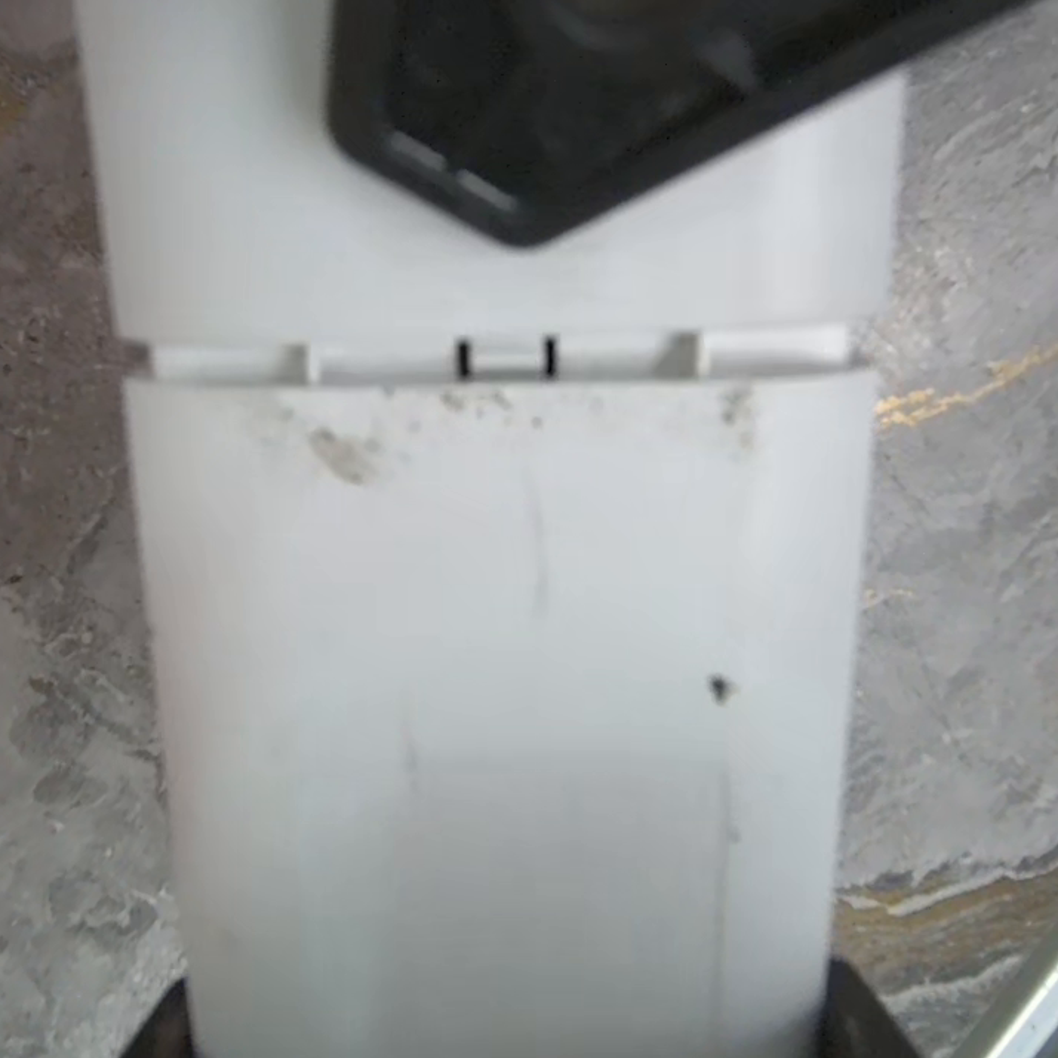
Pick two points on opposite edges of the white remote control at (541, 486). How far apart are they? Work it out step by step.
Actual span: about 5.3 cm
Edge pixels: (136, 533), (872, 448)
Apparent span = sqrt((872 - 136)^2 + (533 - 448)^2) = 741 px
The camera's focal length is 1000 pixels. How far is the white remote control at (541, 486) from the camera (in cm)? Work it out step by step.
Distance = focal length * actual span / apparent span = 1000 * 5.3 / 741 = 7.2 cm
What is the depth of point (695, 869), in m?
0.076
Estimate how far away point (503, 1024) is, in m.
0.078
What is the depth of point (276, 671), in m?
0.070
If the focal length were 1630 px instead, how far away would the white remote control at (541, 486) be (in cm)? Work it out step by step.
Distance = focal length * actual span / apparent span = 1630 * 5.3 / 741 = 11.7 cm
